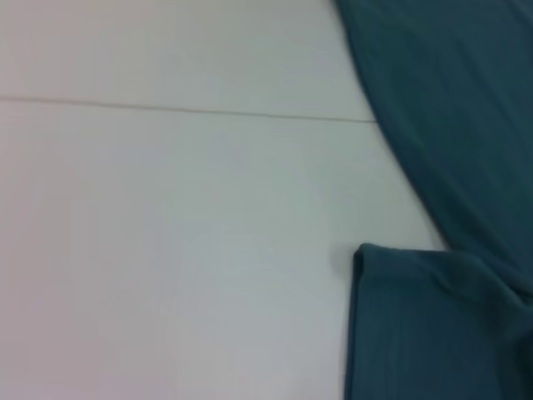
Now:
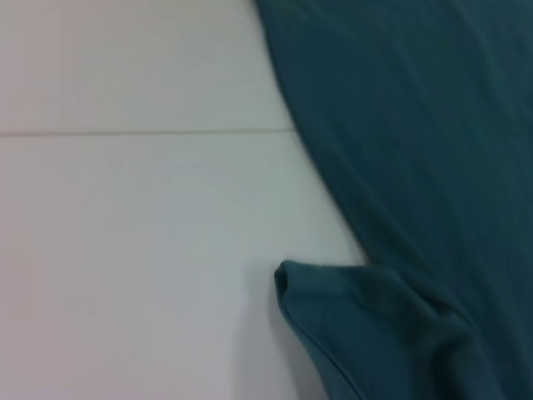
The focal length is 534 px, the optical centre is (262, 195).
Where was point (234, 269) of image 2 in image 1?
[317, 247]
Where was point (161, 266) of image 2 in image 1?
[247, 238]
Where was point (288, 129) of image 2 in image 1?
[368, 121]
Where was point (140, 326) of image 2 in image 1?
[228, 291]
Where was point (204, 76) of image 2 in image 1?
[287, 67]
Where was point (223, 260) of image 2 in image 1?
[306, 238]
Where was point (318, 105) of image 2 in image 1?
[397, 102]
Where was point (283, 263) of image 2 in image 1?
[361, 245]
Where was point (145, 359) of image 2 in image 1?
[233, 321]
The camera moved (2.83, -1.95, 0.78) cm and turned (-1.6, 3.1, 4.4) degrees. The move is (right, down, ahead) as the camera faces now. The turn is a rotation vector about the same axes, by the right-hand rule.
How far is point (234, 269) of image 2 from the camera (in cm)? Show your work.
Match in image 1: (317, 247)
Lens distortion: small
With the camera's turn undone = (317, 247) rotated by (1.6, -3.1, -4.4) degrees = (291, 229)
Shift in x = 291 - 234 = 57 px
Pixels from centre = 291 - 262 = 29 px
Depth = (focal length * move right - pixels from centre * move ahead) / shift = (534 * 2.83 - 29 * 0.78) / 57 = (1511.22 - 22.62) / 57 = 1488.6 / 57 = 26.1 cm
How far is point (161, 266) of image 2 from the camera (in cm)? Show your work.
Match in image 1: (247, 238)
Lens distortion: small
With the camera's turn undone = (247, 238) rotated by (1.6, -3.1, -4.4) degrees = (221, 225)
Shift in x = 221 - 161 = 60 px
Pixels from centre = 221 - 262 = -41 px
Depth = (focal length * move right - pixels from centre * move ahead) / shift = (534 * 2.83 - (-41) * 0.78) / 60 = (1511.22 - (-31.98)) / 60 = 1543.2 / 60 = 25.7 cm
